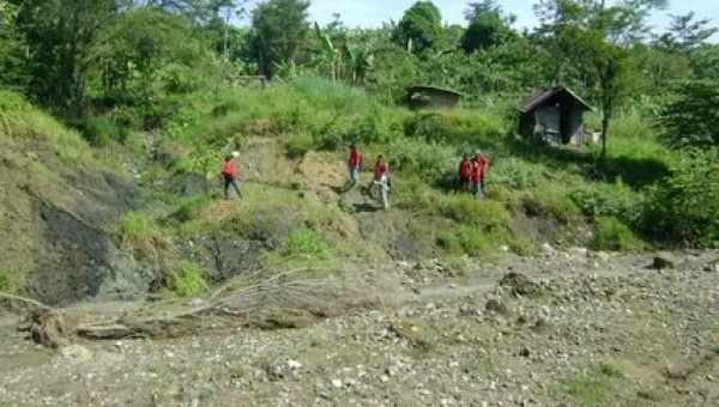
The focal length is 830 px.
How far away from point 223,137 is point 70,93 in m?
4.50

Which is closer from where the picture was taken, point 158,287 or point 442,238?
point 158,287

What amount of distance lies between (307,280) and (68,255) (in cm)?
522

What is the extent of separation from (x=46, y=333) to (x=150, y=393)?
8.79 feet

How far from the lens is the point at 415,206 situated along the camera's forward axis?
20828 millimetres

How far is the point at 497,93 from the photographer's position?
36.2m

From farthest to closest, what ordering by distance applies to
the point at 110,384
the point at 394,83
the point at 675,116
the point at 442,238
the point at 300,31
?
the point at 300,31 > the point at 394,83 > the point at 675,116 > the point at 442,238 > the point at 110,384

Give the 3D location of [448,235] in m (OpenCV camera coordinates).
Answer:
(2.13, 0.76, 19.67)

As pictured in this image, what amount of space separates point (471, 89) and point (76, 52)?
63.9 ft

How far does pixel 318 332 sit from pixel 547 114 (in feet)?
63.7

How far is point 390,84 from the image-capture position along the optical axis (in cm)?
3325

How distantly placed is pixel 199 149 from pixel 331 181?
3938 millimetres

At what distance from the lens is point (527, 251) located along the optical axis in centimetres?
2009

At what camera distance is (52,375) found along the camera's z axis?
9734 mm

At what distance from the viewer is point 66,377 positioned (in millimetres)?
9617

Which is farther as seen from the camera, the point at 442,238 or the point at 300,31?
the point at 300,31

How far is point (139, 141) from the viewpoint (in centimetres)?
2364

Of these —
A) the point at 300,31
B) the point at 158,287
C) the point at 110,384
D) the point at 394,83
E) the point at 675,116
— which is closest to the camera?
the point at 110,384

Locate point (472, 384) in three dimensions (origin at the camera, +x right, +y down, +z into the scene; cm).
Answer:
(130, 208, 947)

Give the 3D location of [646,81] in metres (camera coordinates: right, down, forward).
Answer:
(9.63, -4.08, 27.70)

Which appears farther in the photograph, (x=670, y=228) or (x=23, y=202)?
(x=670, y=228)

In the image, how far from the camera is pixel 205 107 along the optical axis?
26766 mm

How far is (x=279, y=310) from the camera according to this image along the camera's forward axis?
11727 millimetres
